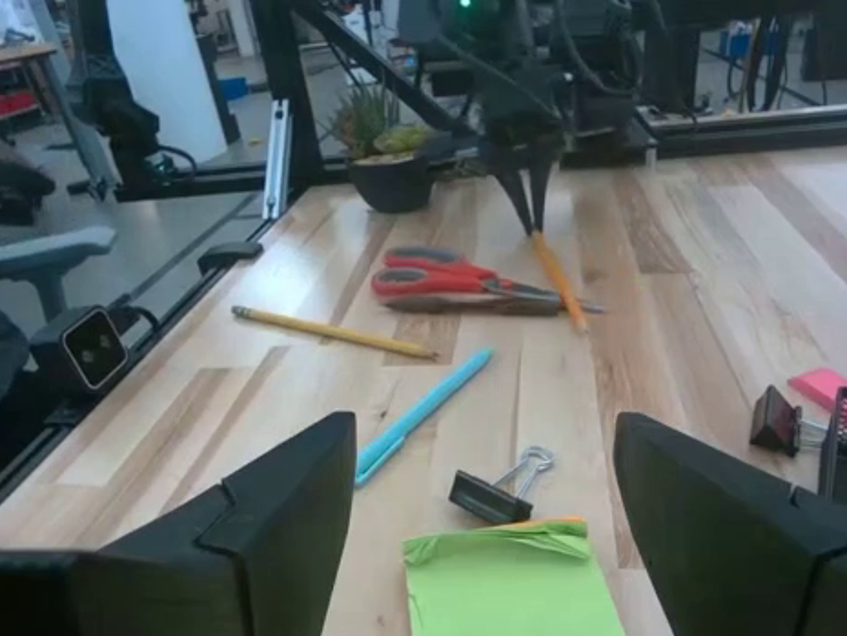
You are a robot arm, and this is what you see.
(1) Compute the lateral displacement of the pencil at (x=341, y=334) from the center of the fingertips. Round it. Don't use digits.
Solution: Seven centimetres to the left
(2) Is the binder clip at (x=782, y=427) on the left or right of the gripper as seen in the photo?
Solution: Right
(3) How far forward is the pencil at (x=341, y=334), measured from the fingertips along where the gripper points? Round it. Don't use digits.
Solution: Thirty centimetres
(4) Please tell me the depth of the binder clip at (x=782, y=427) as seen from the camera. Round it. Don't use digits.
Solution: Twenty-eight centimetres
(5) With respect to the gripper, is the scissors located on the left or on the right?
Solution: Left
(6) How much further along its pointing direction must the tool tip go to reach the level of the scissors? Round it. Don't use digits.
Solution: Thirty-five centimetres
